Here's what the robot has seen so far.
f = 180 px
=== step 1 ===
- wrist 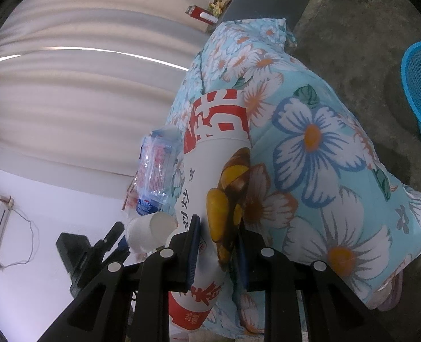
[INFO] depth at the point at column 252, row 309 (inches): 3.9
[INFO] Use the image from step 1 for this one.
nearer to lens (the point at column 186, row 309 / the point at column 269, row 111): point at column 186, row 309
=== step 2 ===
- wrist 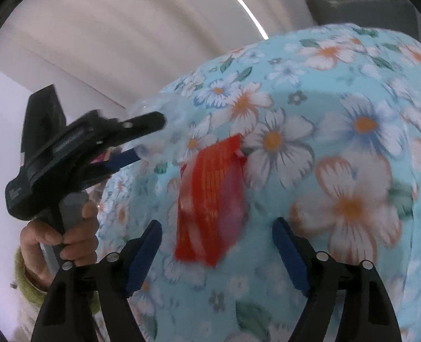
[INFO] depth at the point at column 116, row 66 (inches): 34.0
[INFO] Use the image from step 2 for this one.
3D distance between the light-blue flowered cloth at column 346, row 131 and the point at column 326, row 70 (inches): 3.0
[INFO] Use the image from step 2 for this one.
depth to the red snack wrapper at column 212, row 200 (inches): 5.0
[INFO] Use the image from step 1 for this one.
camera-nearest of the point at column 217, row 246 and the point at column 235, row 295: point at column 217, row 246
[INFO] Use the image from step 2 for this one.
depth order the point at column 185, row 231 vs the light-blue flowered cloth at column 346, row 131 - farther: point at column 185, row 231
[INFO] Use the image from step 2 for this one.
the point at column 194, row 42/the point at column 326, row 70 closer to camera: point at column 326, row 70
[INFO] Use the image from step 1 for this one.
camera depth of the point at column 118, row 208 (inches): 54.9
